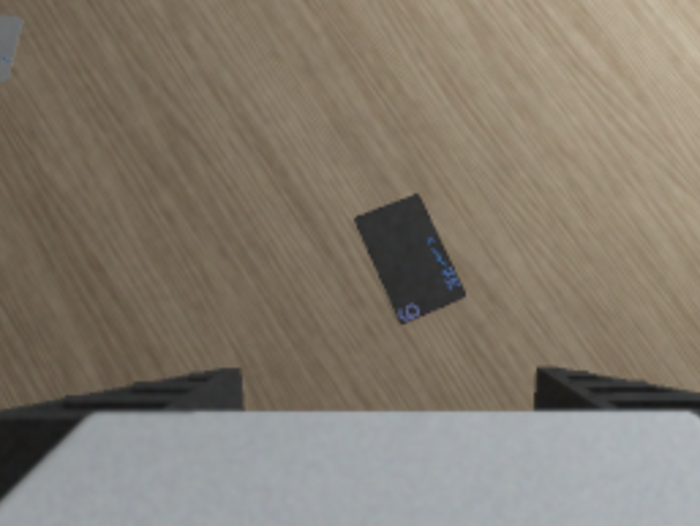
<question>In this picture, the spot at pixel column 140, row 268 is left of the gripper or right? Tell me briefly.</question>
<answer>Left for the spot at pixel column 140, row 268.</answer>
<question>Which side would I find the card @ column 409, row 257 on relative to my fingers, left or right? Answer in a sentence.</question>
<answer>I'm going with right.</answer>
<question>How far must I push the gripper forward so the fingertips line up with the card @ column 409, row 257? Tell me briefly.</question>
<answer>About 10.6 in, forward only.</answer>
<question>From the jaws, how far left or right is the spot at pixel column 486, row 53? Tell me briefly.</question>
<answer>Close to 3.2 in to the right.</answer>
<question>Checking alignment with the spot at pixel column 85, row 159: does the arm go left or right? Tell me briefly.</question>
<answer>Confirmed: left.</answer>
<question>Work out whether, in its camera frame, the gripper shifts up or down to point straight at the spot at pixel column 486, row 53. Tell me briefly.</question>
<answer>Up, in the image.</answer>
<question>How far ahead of the fingertips is the spot at pixel column 85, row 159, measured along the gripper's pointing direction? Answer in a sentence.</question>
<answer>That'd be 10.7 in.</answer>
<question>How far must the end effector move forward until its tips are level with the spot at pixel column 486, row 53? Answer in a sentence.</question>
<answer>That'd be 14.3 in.</answer>
